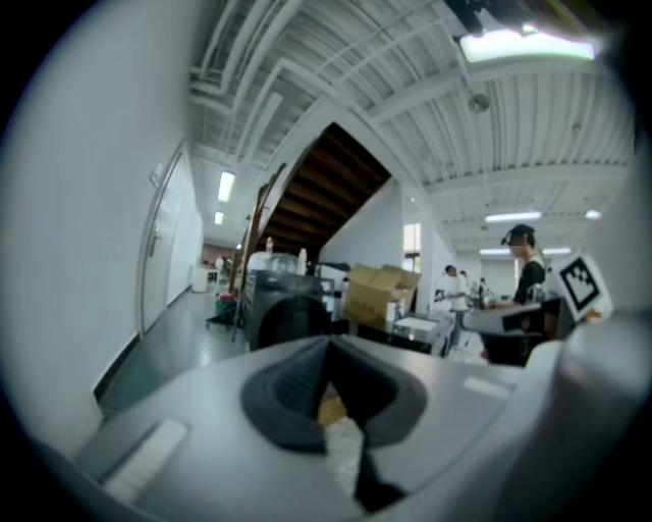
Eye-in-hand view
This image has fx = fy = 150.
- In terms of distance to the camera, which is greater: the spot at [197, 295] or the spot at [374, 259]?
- the spot at [197, 295]
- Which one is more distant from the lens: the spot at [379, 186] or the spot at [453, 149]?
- the spot at [379, 186]
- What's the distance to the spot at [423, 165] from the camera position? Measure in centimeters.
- 185cm
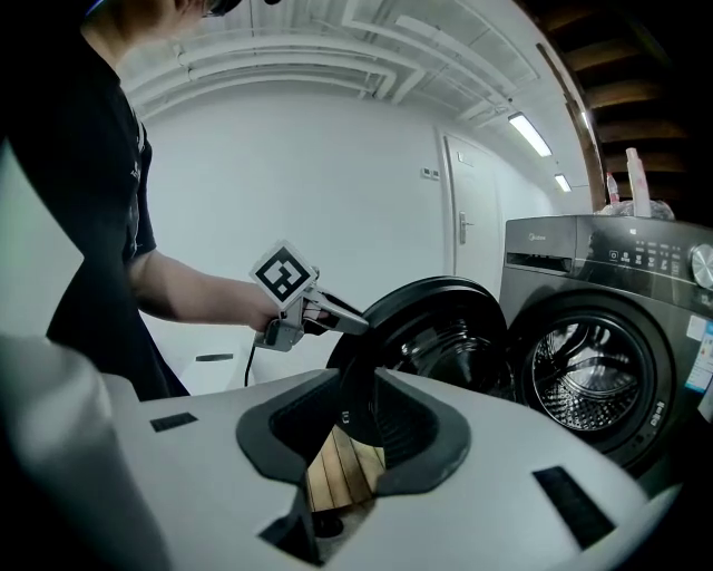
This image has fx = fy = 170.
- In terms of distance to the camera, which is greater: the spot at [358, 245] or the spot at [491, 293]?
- the spot at [491, 293]
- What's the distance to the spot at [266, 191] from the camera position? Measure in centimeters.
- 101cm
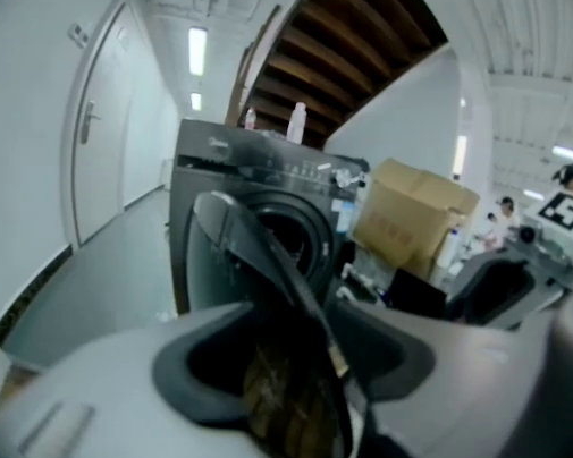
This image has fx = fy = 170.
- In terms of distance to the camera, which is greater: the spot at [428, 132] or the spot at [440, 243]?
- the spot at [428, 132]
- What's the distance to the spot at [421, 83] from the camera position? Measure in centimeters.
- 105cm
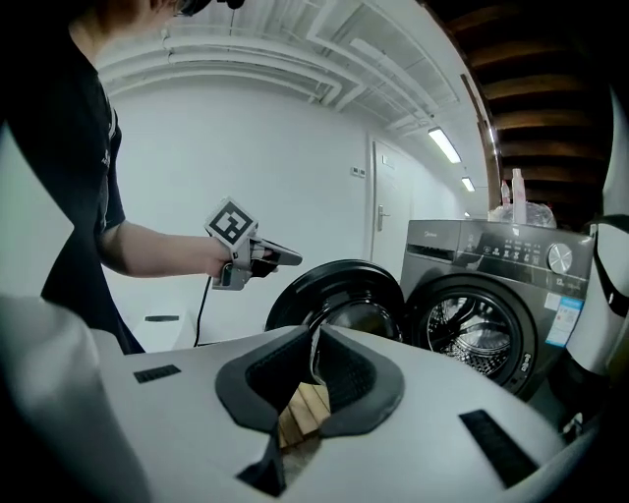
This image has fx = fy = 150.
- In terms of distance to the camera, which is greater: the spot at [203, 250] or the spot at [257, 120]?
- the spot at [257, 120]
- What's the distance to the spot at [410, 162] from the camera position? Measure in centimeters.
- 198cm
